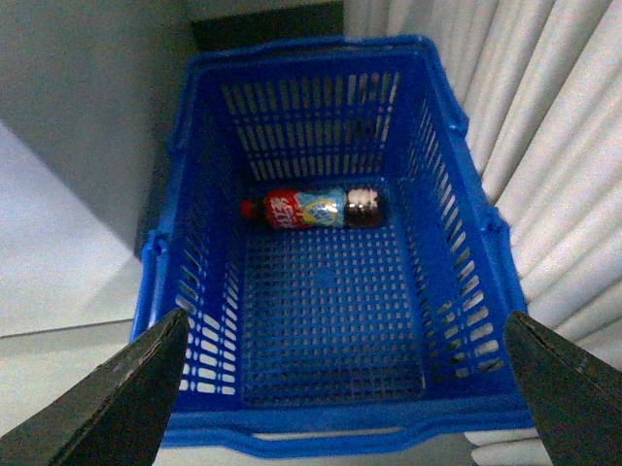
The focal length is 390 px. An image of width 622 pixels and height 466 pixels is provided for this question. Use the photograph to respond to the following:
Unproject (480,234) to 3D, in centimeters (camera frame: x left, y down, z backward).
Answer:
(-14.9, -0.3, -34.1)

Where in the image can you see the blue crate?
[321,49]

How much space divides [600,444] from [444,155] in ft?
1.25

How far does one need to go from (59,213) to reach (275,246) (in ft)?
1.12

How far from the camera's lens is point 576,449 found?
0.253 feet

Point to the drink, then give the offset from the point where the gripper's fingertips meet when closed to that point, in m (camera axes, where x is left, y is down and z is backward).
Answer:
(317, 209), offset (-0.001, -0.068, -0.512)

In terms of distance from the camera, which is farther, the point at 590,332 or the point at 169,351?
the point at 590,332

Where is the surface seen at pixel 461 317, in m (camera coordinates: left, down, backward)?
(-0.159, 0.085, -0.409)

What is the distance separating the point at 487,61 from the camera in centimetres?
35.1

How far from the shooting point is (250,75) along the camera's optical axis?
1.651 ft

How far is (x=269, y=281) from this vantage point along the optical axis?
0.61 m

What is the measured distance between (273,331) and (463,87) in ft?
1.33

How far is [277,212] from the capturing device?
2.031 ft

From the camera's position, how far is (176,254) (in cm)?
37.8

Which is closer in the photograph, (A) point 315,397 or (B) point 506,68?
(B) point 506,68

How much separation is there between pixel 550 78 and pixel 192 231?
35.4 cm

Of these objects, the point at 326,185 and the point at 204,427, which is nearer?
the point at 204,427

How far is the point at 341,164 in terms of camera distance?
0.67 m

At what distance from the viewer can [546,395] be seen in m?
0.08
